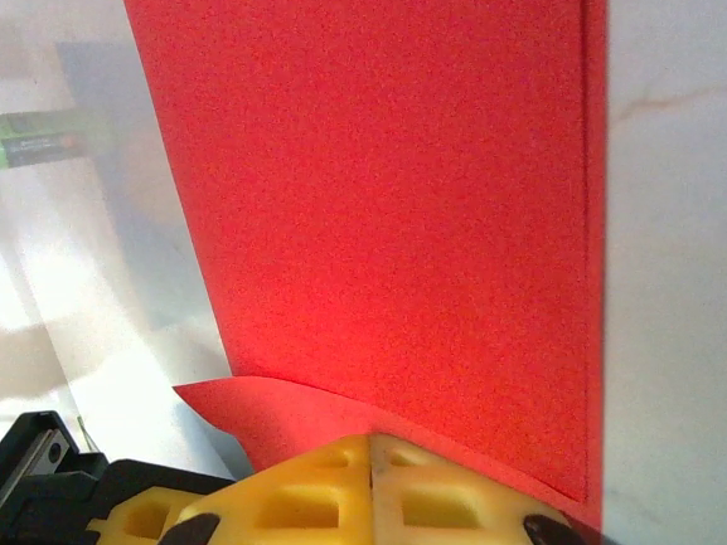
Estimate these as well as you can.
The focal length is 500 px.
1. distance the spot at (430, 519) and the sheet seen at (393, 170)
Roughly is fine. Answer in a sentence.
Measured point to point, the spot at (430, 519) and the sheet seen at (393, 170) are 5 cm apart.
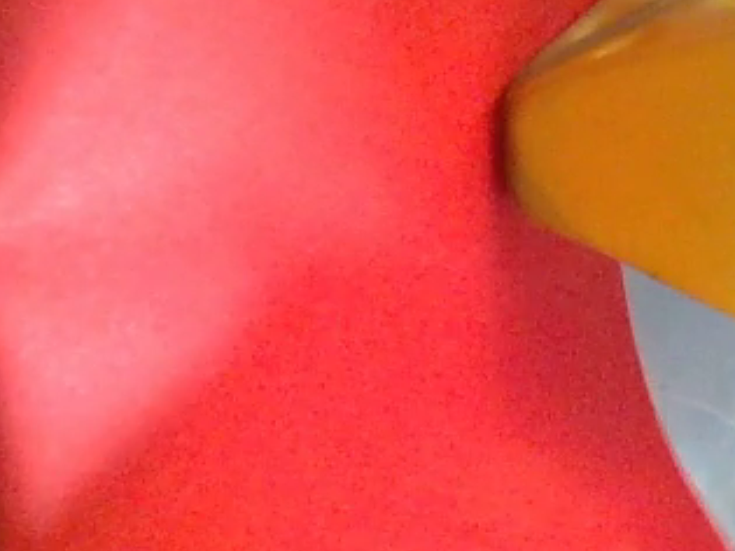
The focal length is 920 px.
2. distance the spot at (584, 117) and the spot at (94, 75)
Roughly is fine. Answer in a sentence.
Measured point to point, the spot at (584, 117) and the spot at (94, 75) are 5 cm apart.
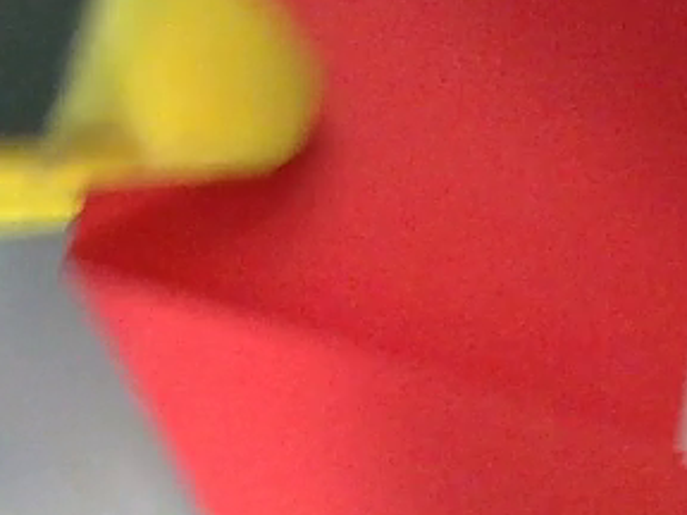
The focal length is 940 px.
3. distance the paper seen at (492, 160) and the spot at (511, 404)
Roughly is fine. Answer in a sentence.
Measured point to point, the paper seen at (492, 160) and the spot at (511, 404) are 4 cm apart.
